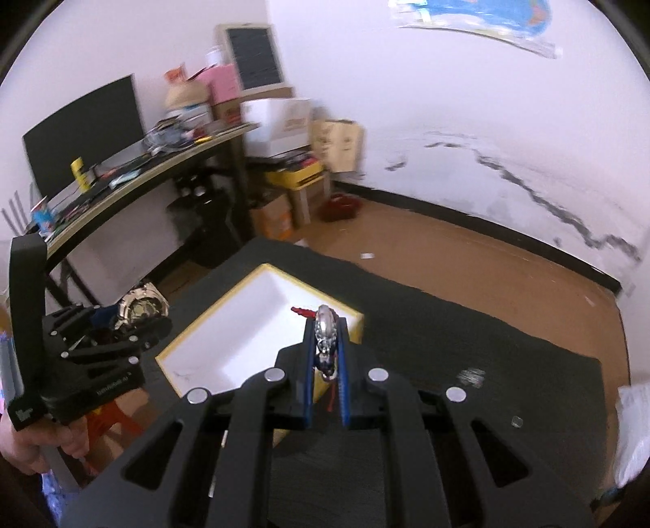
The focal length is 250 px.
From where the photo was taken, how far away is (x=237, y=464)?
4.2cm

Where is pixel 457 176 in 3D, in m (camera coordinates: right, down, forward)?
(0.796, -0.547, 1.300)

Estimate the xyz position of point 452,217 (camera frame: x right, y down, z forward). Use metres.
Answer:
(0.828, -0.322, 1.474)

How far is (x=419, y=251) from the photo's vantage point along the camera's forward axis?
1.34 m

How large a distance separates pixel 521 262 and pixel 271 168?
1569mm

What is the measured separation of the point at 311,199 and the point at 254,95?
0.80 m

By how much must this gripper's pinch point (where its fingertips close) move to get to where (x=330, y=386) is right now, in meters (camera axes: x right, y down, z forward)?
(0.006, 0.187, 0.295)

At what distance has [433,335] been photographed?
0.48 meters

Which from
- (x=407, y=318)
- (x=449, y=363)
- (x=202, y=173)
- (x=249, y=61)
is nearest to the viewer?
(x=449, y=363)

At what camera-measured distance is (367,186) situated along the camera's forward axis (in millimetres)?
1712

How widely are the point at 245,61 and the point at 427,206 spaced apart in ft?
5.10

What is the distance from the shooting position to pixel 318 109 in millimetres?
1495

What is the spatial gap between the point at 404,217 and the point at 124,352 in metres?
1.65

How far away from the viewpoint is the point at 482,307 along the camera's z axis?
102.4cm

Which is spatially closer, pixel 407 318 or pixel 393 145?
pixel 407 318

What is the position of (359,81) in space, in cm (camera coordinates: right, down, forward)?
(20.3, -115.1, 122.6)

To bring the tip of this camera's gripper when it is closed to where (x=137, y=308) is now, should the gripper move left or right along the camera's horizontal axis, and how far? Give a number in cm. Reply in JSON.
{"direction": "left", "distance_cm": 16.1}

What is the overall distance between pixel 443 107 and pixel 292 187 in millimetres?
998

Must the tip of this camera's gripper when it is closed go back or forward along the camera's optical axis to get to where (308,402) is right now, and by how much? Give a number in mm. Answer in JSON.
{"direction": "back", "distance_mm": 58}

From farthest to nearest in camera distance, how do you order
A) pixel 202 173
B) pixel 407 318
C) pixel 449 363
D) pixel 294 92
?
pixel 294 92, pixel 202 173, pixel 407 318, pixel 449 363

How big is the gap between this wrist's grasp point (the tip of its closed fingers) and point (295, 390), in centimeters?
5.5

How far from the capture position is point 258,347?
494 millimetres

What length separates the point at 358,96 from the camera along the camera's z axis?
1300mm

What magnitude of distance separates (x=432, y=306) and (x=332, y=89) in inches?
59.52

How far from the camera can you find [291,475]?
0.30 metres

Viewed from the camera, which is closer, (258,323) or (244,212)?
(258,323)
